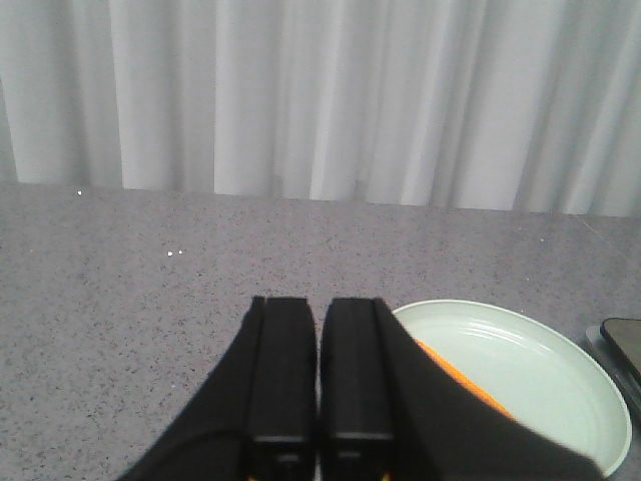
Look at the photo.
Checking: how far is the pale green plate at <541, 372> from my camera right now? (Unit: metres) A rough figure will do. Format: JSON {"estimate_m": 0.42}
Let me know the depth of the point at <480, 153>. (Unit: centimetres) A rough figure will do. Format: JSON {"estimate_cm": 74}
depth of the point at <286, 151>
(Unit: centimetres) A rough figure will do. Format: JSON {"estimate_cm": 74}
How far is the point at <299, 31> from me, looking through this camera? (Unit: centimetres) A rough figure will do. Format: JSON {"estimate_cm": 67}
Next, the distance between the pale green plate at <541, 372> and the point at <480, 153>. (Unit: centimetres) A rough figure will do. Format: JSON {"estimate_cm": 40}
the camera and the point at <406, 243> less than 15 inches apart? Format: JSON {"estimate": false}
